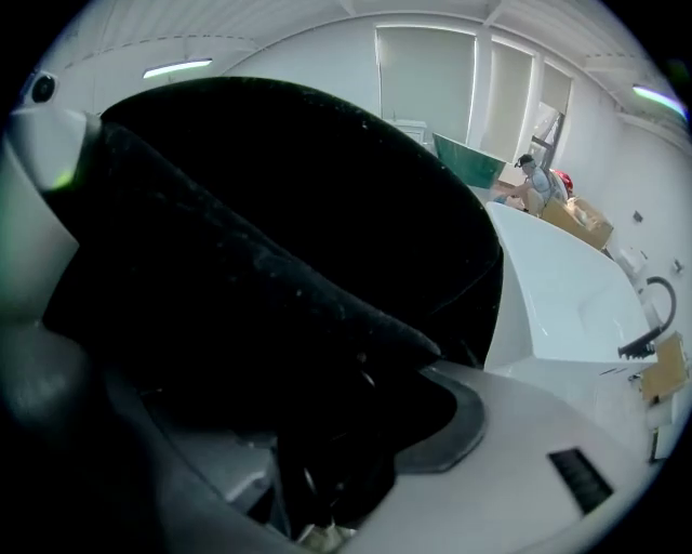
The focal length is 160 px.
Q: Find the depth of the surface at (474,187). (Unit: feet)
A: The surface at (474,187) sits about 6.7 feet away.
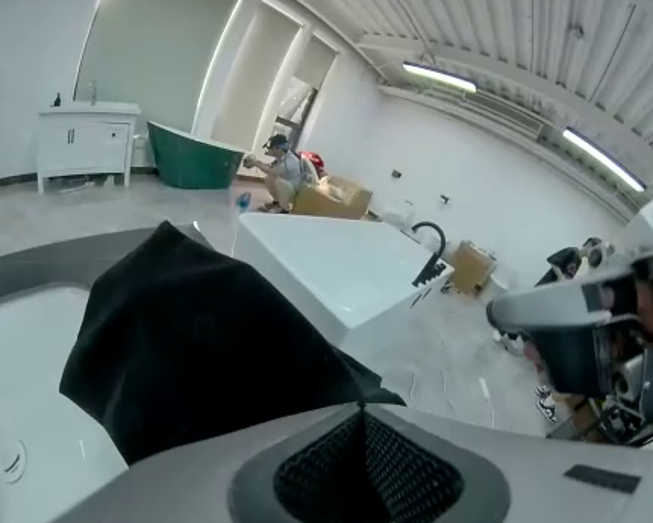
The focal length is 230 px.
Q: Find the depth of the surface at (218,176). (Unit: feet)
A: The surface at (218,176) sits about 9.4 feet away.
